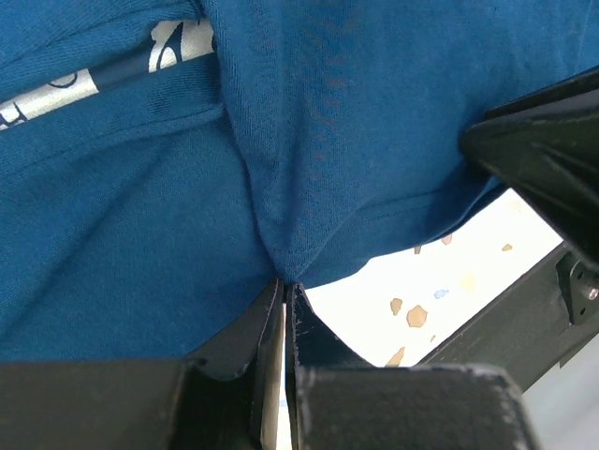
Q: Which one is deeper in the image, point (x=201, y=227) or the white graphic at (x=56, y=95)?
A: Point (x=201, y=227).
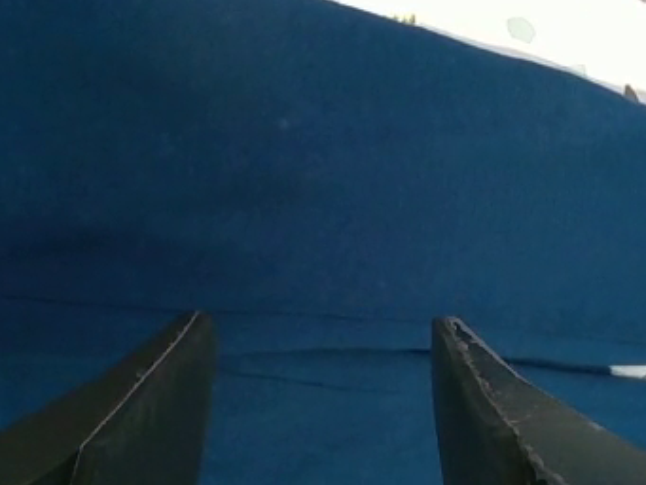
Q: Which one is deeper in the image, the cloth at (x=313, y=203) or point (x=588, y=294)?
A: Point (x=588, y=294).
